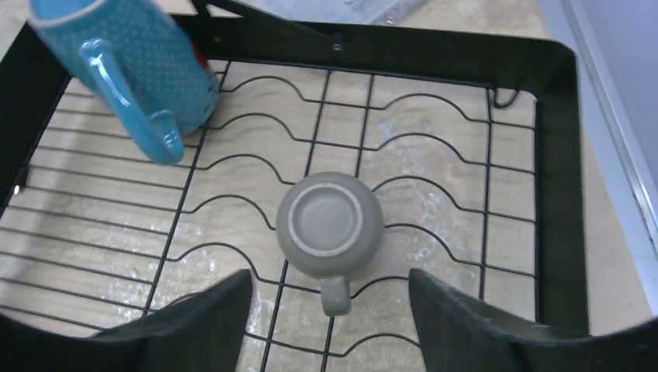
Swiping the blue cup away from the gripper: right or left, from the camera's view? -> left
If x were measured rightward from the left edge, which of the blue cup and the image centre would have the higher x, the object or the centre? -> the centre
